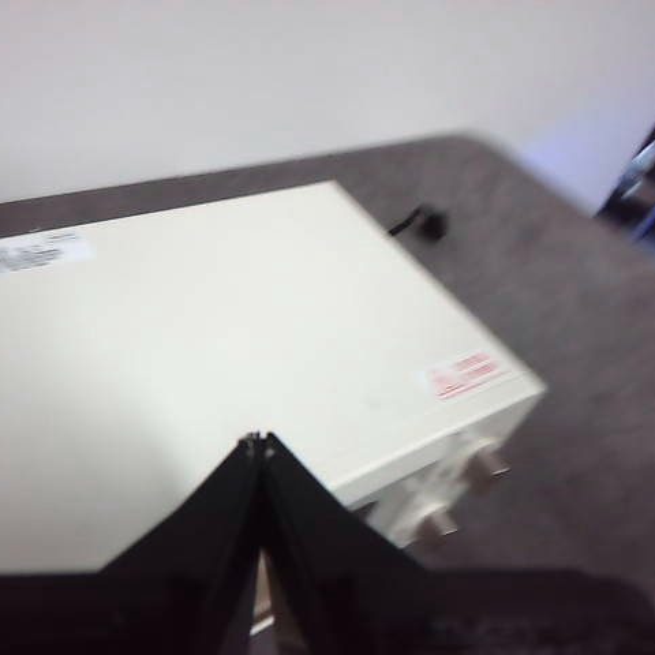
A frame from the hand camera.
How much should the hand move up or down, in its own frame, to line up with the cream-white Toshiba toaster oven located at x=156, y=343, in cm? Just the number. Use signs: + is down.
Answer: 4.5
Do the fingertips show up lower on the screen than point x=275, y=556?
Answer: no
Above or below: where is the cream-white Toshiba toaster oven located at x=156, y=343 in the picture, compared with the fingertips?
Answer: above
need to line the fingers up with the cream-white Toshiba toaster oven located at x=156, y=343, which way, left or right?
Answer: left
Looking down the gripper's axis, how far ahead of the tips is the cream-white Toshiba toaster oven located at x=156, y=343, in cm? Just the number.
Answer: 18.3
